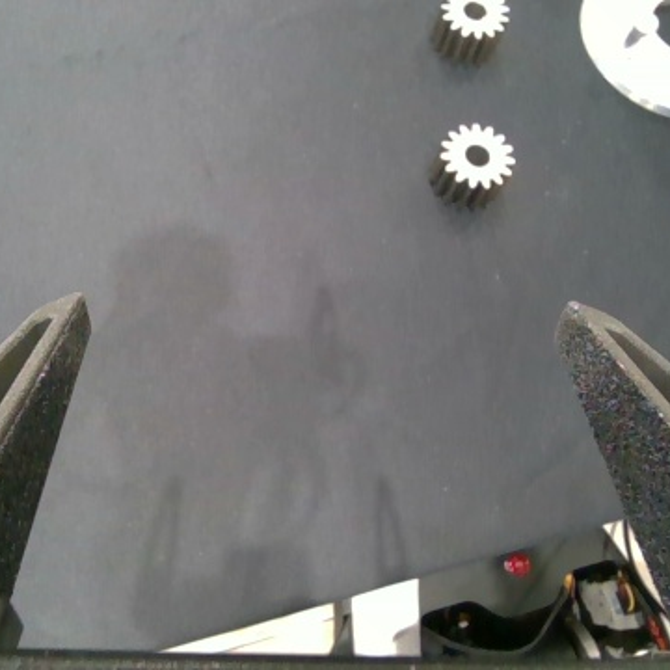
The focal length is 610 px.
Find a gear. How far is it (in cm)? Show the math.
Position in the image: (473, 164)
Endpoints: (446, 199), (495, 134)
Size in pixels = √((495 - 446)² + (199 - 134)²) = 81 px
Real size ≈ 4.6 cm
Distance from the camera = focal length × real size / size in pixels = 610 × 4.6 / 81 = 34.6 cm
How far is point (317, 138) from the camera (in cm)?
36.9
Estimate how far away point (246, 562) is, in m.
0.299
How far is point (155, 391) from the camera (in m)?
0.321
